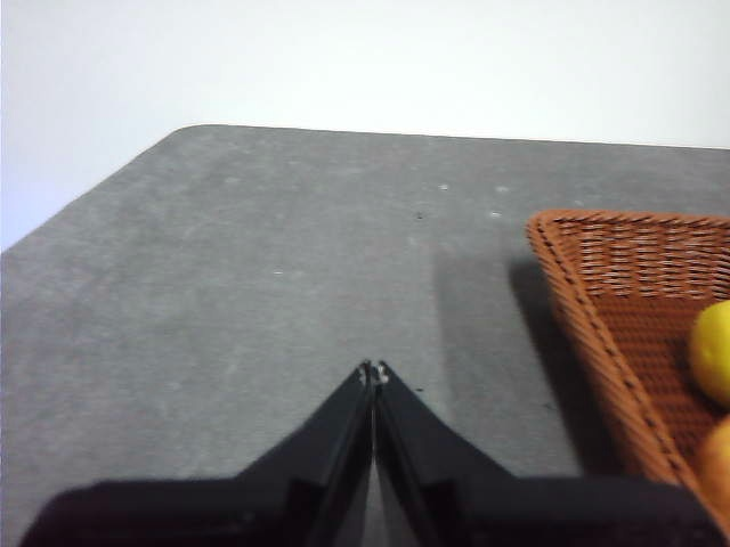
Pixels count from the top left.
What's the range from the camera to the lemon @ (x=712, y=350)?
[A] 0.159 meters [B] 0.273 meters
B
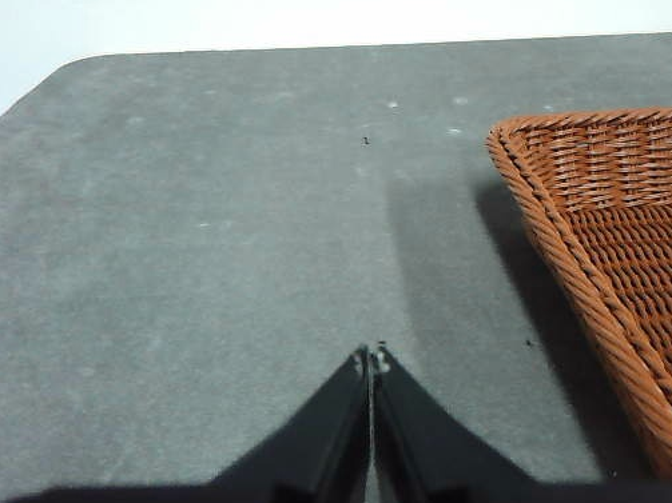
What's the range from the camera to the spot at pixel (x=43, y=87)?
[A] 0.649 meters [B] 0.913 meters
A
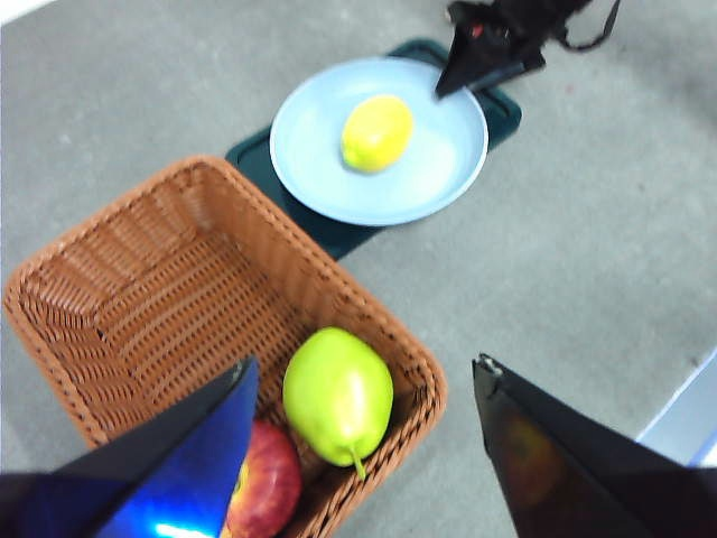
What's the range from the camera to the brown wicker basket @ (x=146, y=280)?
[A] 0.431 meters [B] 0.710 meters [C] 1.169 meters [D] 1.927 meters
A
